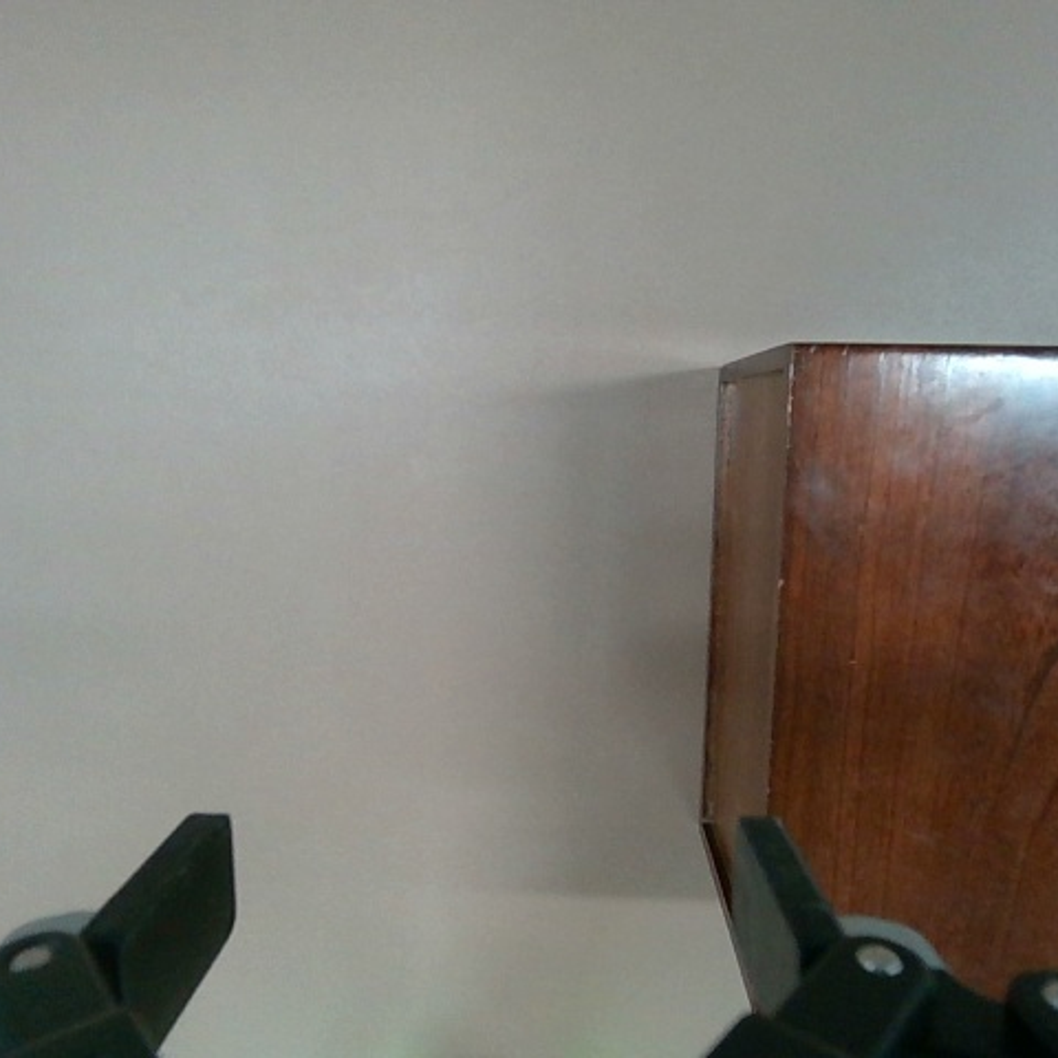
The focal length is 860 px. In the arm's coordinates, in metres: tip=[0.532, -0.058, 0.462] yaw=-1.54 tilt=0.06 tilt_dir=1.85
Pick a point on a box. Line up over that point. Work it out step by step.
Box: pixel (990, 662)
Where the gripper would land: (559, 558)
Error right in the image: about 0.213 m
Error up in the image: about -0.026 m
Image right, in the arm's axes = (cos(yaw), sin(yaw)) = (cos(-1.54), sin(-1.54)) = (0.031, -1.000)
Image up, in the arm's axes = (-sin(yaw), cos(yaw)) = (1.000, 0.031)
Move = error right * image right + error up * image up = 0.213 * (0.031, -1.000) + (-0.026) * (1.000, 0.031) = (-0.019, -0.214) m
New position = tip + move = (0.532, -0.058) + (-0.019, -0.214) = (0.513, -0.272) m
Distance to move = sqrt((-0.019)^2 + (-0.214)^2) = 0.215 m
Lined up before moving (within 0.02 m)? 0.215 >= 0.02, so no
